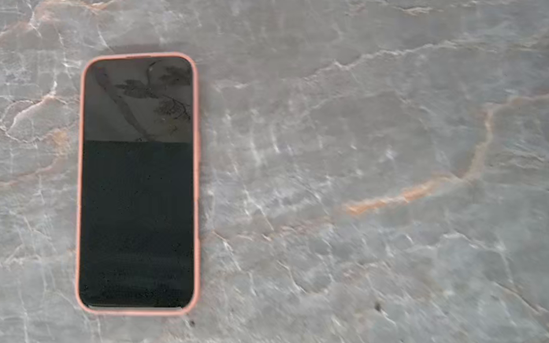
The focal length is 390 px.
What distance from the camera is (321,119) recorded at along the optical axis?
26.1cm

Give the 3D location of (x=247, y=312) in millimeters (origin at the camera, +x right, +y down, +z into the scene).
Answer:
(-17, 79, 232)

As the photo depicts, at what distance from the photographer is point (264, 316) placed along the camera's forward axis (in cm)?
23.3

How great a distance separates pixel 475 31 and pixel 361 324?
0.608 feet

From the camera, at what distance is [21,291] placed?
0.212 metres

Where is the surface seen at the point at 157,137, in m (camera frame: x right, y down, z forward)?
(-0.072, -0.020, 0.234)

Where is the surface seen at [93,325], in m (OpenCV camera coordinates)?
(-0.109, 0.088, 0.216)

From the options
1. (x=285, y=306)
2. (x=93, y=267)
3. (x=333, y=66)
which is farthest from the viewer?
(x=333, y=66)

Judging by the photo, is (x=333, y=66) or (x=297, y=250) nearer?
(x=297, y=250)

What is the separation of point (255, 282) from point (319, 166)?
7.8 centimetres

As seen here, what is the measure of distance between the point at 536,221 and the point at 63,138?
290 mm

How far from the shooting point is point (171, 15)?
26.0cm

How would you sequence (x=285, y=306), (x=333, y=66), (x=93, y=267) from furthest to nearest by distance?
(x=333, y=66), (x=285, y=306), (x=93, y=267)

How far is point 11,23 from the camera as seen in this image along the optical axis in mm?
241

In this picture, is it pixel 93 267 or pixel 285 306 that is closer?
pixel 93 267

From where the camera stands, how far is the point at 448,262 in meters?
0.255

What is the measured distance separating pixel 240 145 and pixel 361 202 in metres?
0.079

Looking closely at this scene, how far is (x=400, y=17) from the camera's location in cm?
28.1

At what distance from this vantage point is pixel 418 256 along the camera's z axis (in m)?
0.253

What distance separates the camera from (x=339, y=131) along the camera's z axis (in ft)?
0.856

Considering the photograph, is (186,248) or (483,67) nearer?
(186,248)

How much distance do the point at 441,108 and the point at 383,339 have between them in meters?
0.136

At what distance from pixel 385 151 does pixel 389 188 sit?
0.021 metres
